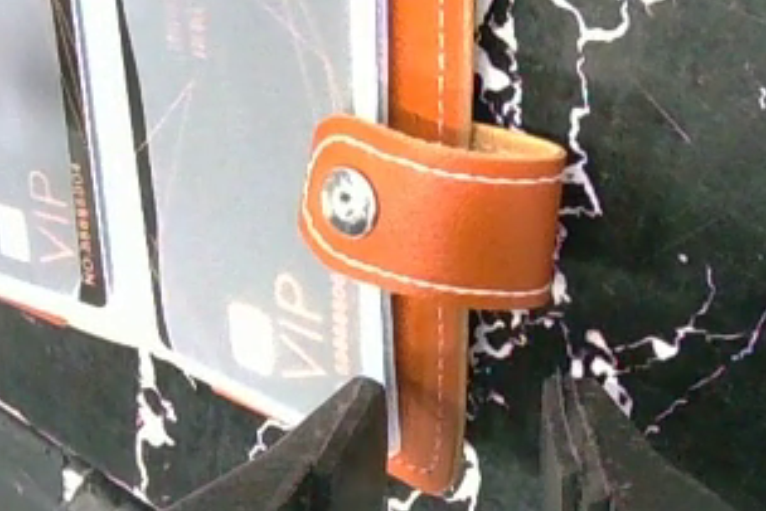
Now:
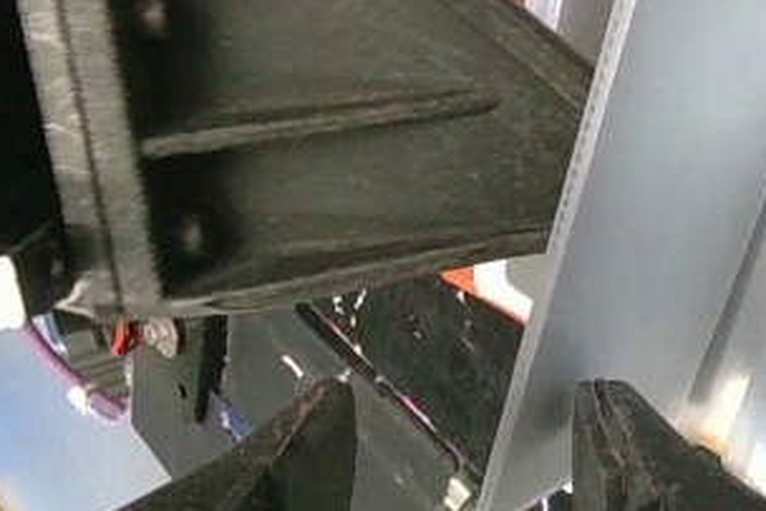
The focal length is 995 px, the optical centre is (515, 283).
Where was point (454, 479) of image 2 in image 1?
[66, 470]
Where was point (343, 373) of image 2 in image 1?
out of view
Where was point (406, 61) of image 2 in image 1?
out of view
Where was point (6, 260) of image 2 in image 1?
out of view
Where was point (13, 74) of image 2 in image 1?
out of view
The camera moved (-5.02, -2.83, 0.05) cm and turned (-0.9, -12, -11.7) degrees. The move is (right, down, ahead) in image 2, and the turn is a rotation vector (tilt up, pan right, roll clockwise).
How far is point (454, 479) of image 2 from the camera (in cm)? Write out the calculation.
Same point in image 1: (66, 470)
Lens distortion: small
With the camera's turn undone = (66, 470) rotated by (0.9, 12, 11.7) degrees = (273, 374)
Parallax in x = 273 - 454 = -181 px
Pixels from centre = 273 - 515 = -242 px
Depth = (focal length × move right - pixels from centre × move ahead) / parallax = (995 × (-5.02) - (-242) × 0.05) / (-181) = (-4994.9 - (-12.1)) / (-181) = -4982.8 / (-181) = 27.5 cm
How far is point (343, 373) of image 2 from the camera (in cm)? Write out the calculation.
Same point in image 1: out of view, so can't triangulate
Depth by eye ≈ 29.6 cm
